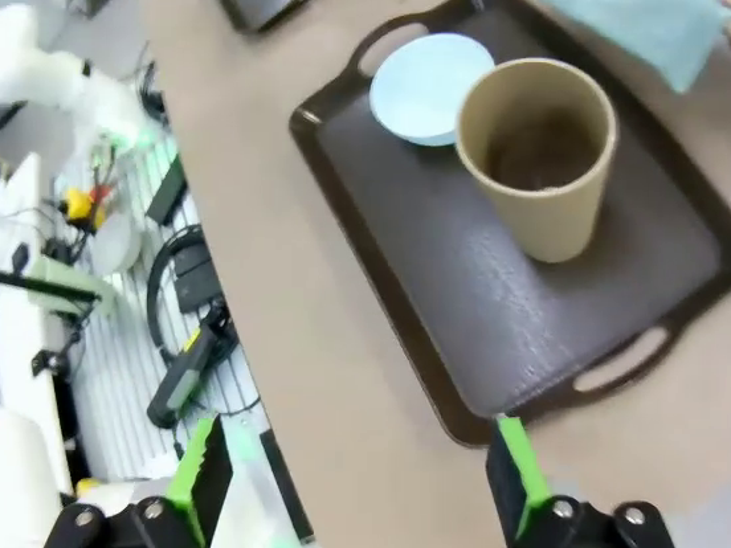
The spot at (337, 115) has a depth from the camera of 49.1 cm.
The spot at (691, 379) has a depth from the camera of 30.0 cm.
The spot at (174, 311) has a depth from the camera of 73.2 cm.
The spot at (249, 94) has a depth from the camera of 57.0 cm.
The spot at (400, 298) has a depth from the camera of 40.6 cm.
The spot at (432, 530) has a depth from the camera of 35.5 cm.
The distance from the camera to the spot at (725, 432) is 27.7 cm.
